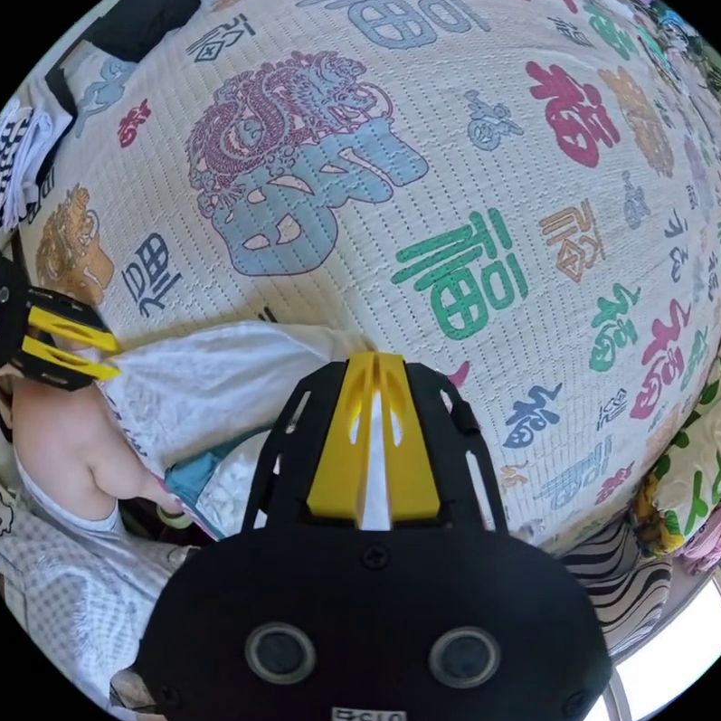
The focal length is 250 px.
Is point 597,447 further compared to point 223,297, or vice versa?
point 597,447

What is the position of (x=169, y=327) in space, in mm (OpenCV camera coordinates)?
(-192, -33, 214)

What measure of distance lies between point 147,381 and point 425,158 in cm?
36.1

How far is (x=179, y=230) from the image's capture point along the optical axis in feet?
0.588

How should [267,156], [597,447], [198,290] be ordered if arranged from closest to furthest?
[267,156] → [198,290] → [597,447]

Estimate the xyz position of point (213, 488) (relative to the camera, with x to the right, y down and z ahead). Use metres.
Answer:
(-0.202, 0.171, 0.288)

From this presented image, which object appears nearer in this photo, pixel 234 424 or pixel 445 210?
pixel 445 210

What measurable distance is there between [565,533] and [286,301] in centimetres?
83.0

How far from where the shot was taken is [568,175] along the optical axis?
16.1 cm

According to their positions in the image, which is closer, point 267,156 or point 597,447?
point 267,156

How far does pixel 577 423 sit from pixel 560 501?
22.1cm

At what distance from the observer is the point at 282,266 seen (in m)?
0.197

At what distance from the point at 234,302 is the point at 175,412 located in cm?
15.9

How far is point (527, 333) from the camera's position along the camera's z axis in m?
0.220

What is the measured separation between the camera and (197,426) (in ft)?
0.839

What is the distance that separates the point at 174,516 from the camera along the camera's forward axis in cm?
48.5

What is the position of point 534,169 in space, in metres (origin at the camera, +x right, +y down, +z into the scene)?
(0.161, -0.181, 0.163)

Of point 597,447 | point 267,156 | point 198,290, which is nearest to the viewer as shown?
point 267,156

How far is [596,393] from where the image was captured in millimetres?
252

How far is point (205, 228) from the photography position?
180mm

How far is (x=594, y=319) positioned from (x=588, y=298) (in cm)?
3.0

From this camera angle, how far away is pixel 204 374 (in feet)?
0.758

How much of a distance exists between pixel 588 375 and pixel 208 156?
47.3cm
